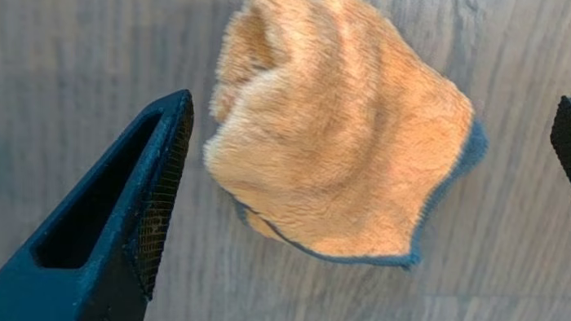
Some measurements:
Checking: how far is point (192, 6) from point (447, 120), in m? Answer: Roughly 0.132 m in a straight line.
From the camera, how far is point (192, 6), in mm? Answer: I'd estimate 244 mm.
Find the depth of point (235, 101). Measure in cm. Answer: 22.0 cm or so.
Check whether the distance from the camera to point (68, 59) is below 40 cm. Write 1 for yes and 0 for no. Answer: 1
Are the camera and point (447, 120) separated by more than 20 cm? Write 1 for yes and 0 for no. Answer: 1
